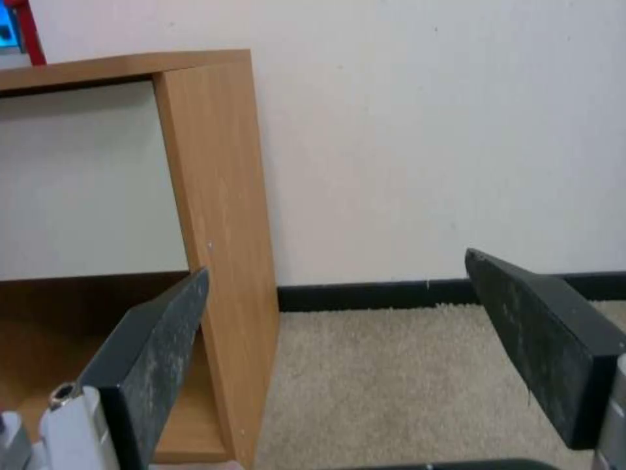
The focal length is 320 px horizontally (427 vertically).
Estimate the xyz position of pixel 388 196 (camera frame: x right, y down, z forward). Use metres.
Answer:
(0.161, -0.067, 0.700)

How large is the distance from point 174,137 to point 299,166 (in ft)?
1.289

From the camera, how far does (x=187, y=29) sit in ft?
1.975

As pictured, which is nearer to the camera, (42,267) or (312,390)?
(42,267)

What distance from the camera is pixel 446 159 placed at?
67.0cm

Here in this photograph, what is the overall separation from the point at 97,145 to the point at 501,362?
73.2 centimetres

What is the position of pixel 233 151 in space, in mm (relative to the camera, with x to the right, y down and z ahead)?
(-119, -94, 467)

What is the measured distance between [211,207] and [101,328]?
473 millimetres

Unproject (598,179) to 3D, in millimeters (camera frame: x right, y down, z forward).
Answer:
(606, -92, 675)

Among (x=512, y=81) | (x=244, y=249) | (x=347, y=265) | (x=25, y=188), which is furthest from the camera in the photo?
(x=347, y=265)

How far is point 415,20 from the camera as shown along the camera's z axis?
1.931 ft

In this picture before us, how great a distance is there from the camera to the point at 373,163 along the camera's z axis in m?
0.677

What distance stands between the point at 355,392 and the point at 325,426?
84 millimetres

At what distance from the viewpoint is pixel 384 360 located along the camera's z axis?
2.223ft

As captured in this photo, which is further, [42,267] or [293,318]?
[293,318]

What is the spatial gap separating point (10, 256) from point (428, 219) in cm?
70.5

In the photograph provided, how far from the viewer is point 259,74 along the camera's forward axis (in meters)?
0.622

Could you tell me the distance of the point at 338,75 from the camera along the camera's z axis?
623mm

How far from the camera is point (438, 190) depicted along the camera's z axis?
0.693 metres

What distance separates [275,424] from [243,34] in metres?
0.547

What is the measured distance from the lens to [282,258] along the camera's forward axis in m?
0.753

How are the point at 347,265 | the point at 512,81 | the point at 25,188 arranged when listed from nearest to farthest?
the point at 25,188
the point at 512,81
the point at 347,265
